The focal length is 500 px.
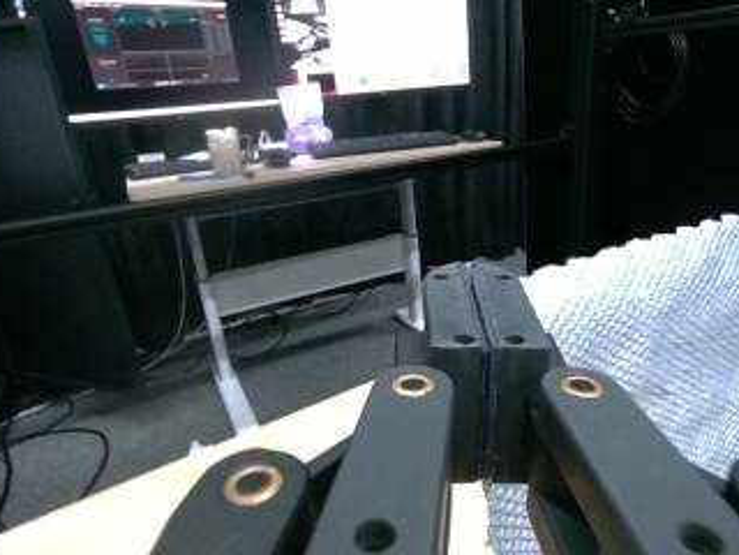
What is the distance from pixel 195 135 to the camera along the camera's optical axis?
1.705 meters

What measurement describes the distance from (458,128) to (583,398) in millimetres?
2320

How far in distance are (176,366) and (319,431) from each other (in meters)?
1.536

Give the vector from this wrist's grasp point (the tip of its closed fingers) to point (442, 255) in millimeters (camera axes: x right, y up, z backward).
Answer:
(340, 115, -2328)

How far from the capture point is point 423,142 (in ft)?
4.742

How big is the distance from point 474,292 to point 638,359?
0.323 ft

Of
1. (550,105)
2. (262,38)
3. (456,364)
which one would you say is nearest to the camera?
(456,364)

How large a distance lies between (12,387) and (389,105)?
1.608 metres

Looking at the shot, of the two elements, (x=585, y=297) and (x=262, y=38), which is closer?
(x=585, y=297)

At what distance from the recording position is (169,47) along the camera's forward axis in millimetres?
1403

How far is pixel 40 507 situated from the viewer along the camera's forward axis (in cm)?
131.0

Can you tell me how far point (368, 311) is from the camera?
2.154 m

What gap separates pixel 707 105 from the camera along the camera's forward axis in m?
1.143

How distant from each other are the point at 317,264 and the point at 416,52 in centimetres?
79.1

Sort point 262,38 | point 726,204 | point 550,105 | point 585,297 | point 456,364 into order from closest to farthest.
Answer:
point 456,364, point 585,297, point 726,204, point 550,105, point 262,38

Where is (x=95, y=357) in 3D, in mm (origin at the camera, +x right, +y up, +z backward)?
(-779, -229, -1513)

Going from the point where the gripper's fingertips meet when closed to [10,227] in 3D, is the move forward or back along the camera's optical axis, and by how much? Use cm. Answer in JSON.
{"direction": "forward", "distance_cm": 77.1}

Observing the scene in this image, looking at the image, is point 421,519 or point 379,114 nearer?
point 421,519

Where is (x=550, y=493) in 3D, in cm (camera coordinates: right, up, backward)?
(2.6, -3.1, -7.0)

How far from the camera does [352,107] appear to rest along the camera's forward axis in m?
1.865

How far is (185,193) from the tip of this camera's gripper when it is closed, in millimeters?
1061

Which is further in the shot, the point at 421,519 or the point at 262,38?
the point at 262,38

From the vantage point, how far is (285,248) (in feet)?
6.755

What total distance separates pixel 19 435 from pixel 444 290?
1.880 meters

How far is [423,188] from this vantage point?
2.267m

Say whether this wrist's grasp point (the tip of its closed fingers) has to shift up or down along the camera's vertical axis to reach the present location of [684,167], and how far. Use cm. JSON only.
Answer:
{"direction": "up", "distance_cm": 29.3}

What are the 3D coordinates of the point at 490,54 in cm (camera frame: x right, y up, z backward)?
(54.8, 100.4, -221.0)
